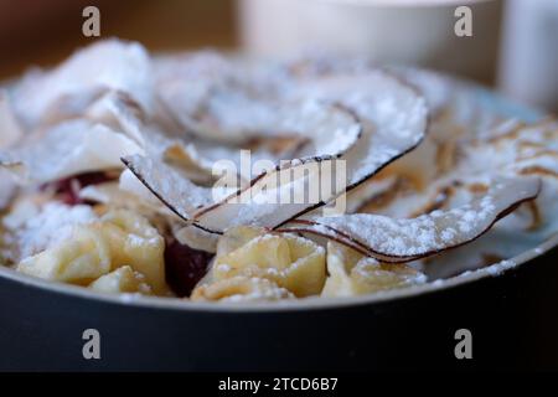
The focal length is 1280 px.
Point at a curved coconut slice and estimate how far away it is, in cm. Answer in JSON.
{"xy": [422, 227], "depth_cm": 25.2}
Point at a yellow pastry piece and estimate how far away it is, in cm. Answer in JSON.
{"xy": [104, 253], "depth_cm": 24.8}
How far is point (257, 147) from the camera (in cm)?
30.3
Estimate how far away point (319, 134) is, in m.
0.288
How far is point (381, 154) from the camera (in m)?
0.270
